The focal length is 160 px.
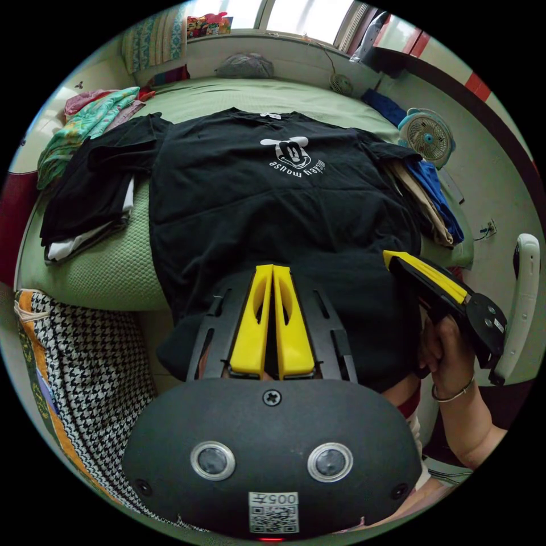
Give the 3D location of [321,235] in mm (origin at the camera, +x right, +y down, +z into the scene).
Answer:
(62, -56, 208)

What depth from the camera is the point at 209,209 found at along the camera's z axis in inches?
7.67

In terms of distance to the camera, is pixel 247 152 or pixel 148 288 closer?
pixel 148 288

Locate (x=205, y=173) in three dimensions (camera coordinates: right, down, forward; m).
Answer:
(-0.108, -0.160, 0.203)

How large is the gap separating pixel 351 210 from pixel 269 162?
0.157 metres

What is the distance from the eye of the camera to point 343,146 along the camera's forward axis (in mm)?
278

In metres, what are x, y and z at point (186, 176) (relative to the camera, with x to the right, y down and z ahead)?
(-0.137, -0.155, 0.196)

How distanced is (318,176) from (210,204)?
0.182 m

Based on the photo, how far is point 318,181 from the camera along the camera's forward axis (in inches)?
9.08

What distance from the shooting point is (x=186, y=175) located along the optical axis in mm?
196

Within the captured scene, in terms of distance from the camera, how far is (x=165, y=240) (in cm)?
17.8

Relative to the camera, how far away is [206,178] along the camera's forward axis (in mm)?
202

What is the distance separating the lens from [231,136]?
229 millimetres

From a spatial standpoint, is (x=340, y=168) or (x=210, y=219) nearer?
(x=210, y=219)

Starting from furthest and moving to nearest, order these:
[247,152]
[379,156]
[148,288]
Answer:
[379,156], [247,152], [148,288]

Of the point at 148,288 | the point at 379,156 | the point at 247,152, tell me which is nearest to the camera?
the point at 148,288

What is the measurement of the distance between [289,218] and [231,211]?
0.255ft

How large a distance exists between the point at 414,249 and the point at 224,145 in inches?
15.85

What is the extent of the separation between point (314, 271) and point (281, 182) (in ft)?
0.482

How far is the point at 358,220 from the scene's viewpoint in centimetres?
22.2

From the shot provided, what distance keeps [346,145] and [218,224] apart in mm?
357

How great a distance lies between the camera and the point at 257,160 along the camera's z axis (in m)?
0.227

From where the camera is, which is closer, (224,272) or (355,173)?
(224,272)
